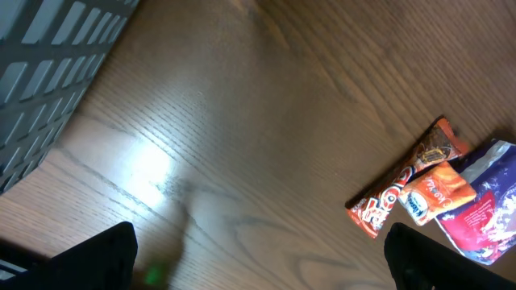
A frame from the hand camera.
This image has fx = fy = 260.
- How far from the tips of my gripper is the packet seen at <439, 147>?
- From the fingertips, the distance to the packet seen at <439, 147> comes to 32.3 cm.
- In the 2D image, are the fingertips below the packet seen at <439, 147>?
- Yes.
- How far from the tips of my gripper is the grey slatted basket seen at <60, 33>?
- From the fingertips, the distance to the grey slatted basket seen at <60, 33> comes to 14.6 cm.
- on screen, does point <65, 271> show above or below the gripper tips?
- In the 2D image, point <65, 271> is below the gripper tips.
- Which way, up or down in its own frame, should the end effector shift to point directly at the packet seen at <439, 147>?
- To aim directly at the packet seen at <439, 147>, the end effector must shift, in its own frame, down.
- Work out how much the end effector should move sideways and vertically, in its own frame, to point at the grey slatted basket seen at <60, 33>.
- To line the gripper up with the grey slatted basket seen at <60, 33> in its own frame, it should move 10.5 cm left and 6.5 cm up.
